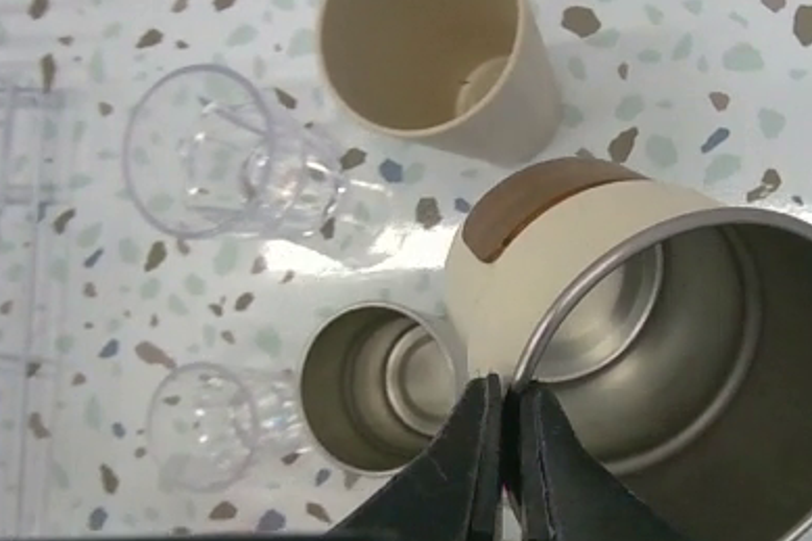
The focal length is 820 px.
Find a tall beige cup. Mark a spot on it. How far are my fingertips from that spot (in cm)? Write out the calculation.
Where the fingertips would meet: pixel (511, 400), depth: about 14.9 cm
Tall beige cup: pixel (431, 49), depth: about 39.3 cm
Forward = object depth - fingertip depth = 39.3 - 14.9 = 24.4 cm
Right of the fingertips: about -4.1 cm
Down from the fingertips: about -13.8 cm
Straight-line distance = sqrt(forward^2 + right^2 + down^2) = sqrt(24.4^2 + (-4.1)^2 + (-13.8)^2) = 28.3 cm
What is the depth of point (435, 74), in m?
0.407
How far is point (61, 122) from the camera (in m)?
0.517
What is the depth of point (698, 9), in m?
0.414
